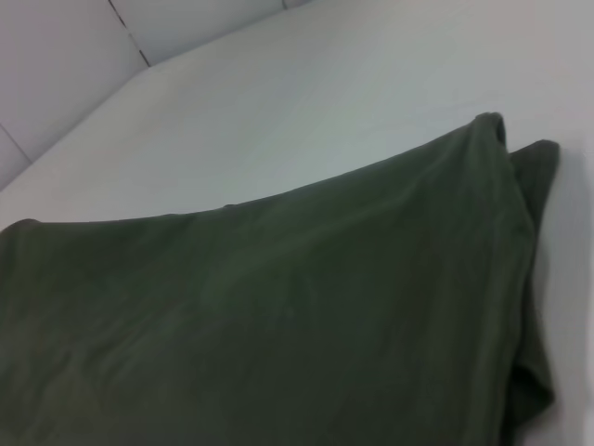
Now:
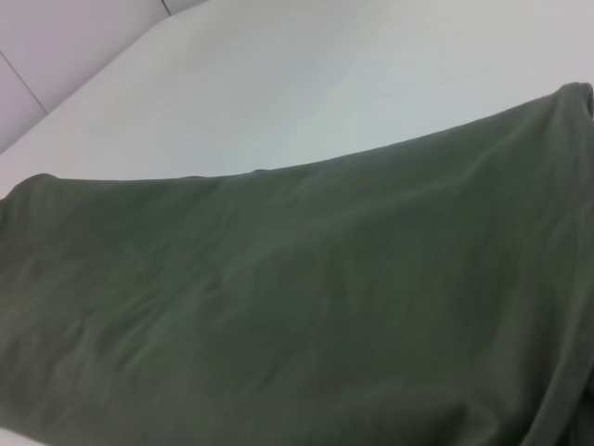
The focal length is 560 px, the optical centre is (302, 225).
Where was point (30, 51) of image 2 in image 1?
[14, 105]
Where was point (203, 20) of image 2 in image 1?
[180, 71]
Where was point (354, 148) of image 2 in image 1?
[312, 180]
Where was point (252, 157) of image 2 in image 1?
[223, 193]
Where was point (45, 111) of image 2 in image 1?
[29, 161]
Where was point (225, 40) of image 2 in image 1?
[199, 88]
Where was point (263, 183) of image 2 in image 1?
[232, 215]
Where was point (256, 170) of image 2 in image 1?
[226, 205]
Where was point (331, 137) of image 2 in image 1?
[293, 171]
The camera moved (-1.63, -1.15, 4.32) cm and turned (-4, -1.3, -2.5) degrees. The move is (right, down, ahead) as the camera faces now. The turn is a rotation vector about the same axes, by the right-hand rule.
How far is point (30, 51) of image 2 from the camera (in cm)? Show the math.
Same point in image 1: (14, 105)
Lens distortion: small
Without the rotation = (14, 105) rotated by (4, 1.3, 2.5) degrees = (31, 53)
Shift in y = 53 − 51 = 2 px, too small to triangulate
Depth by eye ≈ 96.7 cm
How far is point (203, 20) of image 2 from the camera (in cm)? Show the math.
Same point in image 1: (180, 71)
Lens distortion: small
Without the rotation = (180, 71) rotated by (4, 1.3, 2.5) degrees = (198, 24)
Shift in x = 198 − 203 = -5 px, too small to triangulate
Depth by eye ≈ 101.5 cm
